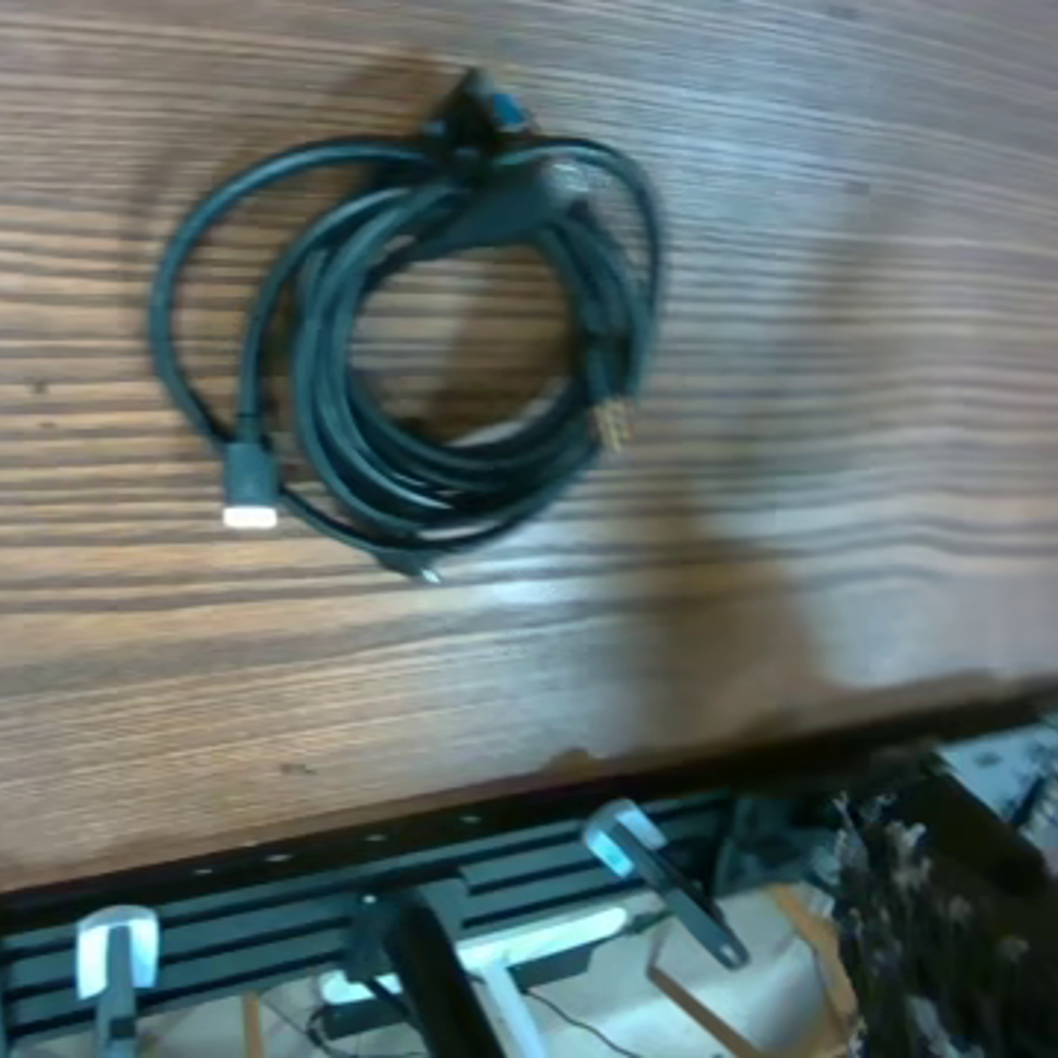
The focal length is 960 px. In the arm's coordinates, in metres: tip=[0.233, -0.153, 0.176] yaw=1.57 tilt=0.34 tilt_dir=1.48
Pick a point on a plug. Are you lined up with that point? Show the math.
Plug: pixel (254, 483)
Going straight down, the gripper lands at: (161, 347)
Offset right in the image ≈ 0.020 m
Offset up in the image ≈ -0.038 m
Image right, in the arm's axes = (cos(yaw), sin(yaw)) = (cos(1.57), sin(1.57)) = (0.001, 1.000)
Image up, in the arm's axes = (-sin(yaw), cos(yaw)) = (-1.000, 0.001)
Move = offset right × image right + offset up × image up = 0.020 × (0.001, 1.000) + (-0.038) × (-1.000, 0.001) = (0.038, 0.020) m
Target = tip + move = (0.233, -0.153) + (0.038, 0.020) = (0.271, -0.133) m
Distance to move = √(0.038² + 0.020²) = 0.043 m
Lined up (within 0.02 m)? 0.043 ≥ 0.02, so no
